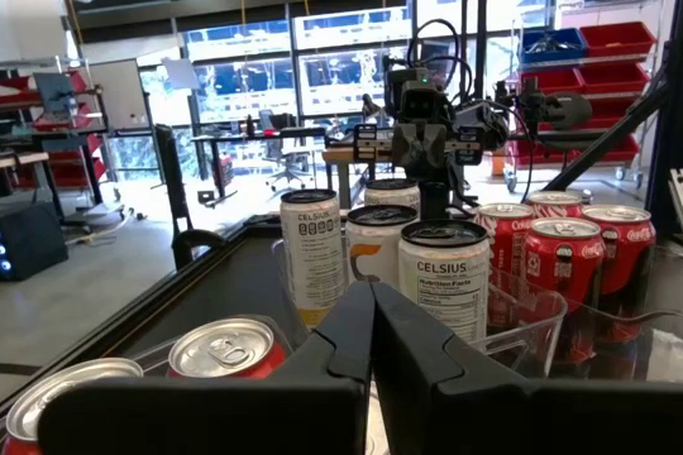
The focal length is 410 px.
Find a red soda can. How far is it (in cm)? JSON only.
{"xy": [229, 348], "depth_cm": 24.3}
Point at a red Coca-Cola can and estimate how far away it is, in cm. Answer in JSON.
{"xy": [554, 204], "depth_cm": 42.9}
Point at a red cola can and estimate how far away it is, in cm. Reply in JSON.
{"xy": [563, 254], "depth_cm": 35.2}
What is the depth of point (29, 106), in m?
3.503
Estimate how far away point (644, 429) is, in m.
0.035
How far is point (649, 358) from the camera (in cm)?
36.3
